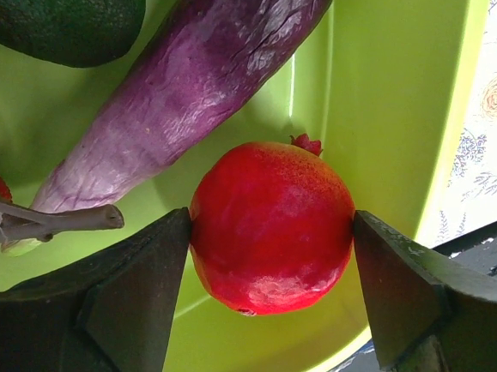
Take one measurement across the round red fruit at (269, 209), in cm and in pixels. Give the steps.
True span ≈ 6.7 cm
Edges: (260, 142), (284, 313)
Span in the image = sqrt((284 - 260)^2 + (313 - 142)^2) = 173 px
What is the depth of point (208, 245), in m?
0.137
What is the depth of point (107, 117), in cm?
13.4
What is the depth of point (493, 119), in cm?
24.2
